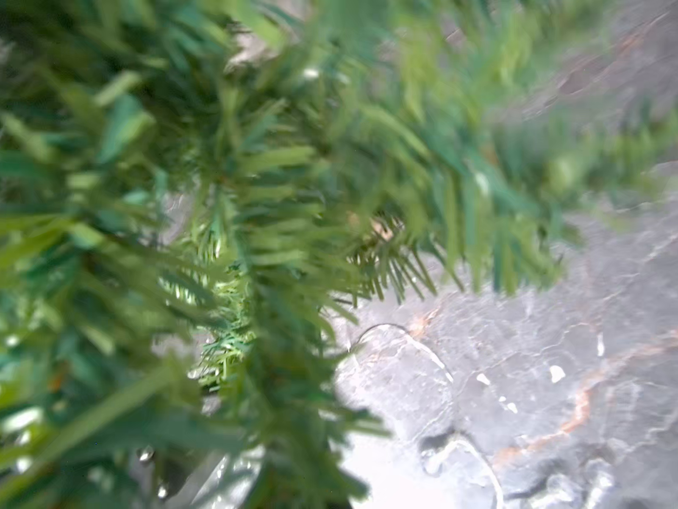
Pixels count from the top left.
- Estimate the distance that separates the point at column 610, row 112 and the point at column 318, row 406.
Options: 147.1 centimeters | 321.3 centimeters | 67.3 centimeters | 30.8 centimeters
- 30.8 centimeters
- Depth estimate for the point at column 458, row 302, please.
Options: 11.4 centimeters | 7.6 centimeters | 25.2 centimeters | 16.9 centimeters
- 25.2 centimeters
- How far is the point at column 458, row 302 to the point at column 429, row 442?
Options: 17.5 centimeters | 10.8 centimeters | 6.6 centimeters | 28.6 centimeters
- 10.8 centimeters
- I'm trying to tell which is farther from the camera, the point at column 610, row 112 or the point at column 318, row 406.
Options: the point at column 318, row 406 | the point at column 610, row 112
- the point at column 610, row 112
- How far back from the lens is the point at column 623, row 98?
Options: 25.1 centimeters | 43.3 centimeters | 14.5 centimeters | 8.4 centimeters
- 25.1 centimeters
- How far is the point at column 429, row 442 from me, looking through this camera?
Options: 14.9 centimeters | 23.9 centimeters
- 23.9 centimeters
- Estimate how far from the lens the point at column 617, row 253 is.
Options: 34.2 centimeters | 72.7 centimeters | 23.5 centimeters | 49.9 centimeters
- 23.5 centimeters
